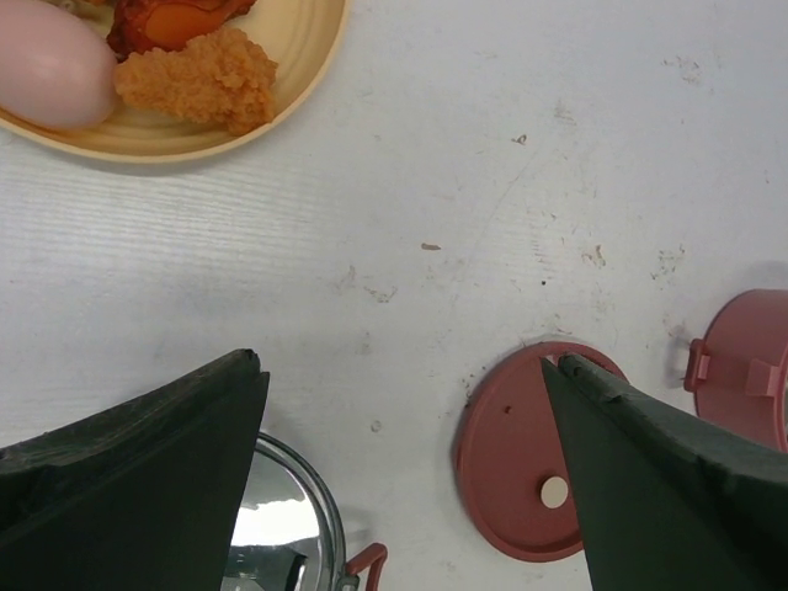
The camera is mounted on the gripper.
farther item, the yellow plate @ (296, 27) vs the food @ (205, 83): The yellow plate
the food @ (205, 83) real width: 38 millimetres
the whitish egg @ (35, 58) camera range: 202 millimetres
